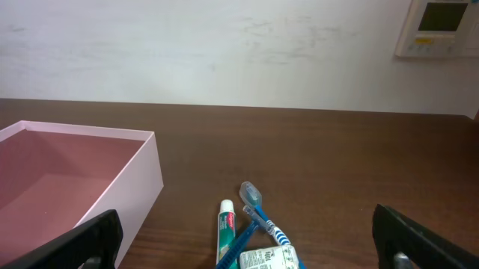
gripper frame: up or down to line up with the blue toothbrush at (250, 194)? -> Down
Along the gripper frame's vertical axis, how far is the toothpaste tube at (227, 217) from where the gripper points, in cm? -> Down 13 cm
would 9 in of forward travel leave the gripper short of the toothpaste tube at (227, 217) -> Nope
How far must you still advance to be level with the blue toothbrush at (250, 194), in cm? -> ~19 cm
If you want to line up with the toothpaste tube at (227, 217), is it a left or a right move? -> Left
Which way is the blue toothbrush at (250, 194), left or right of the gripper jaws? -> Right
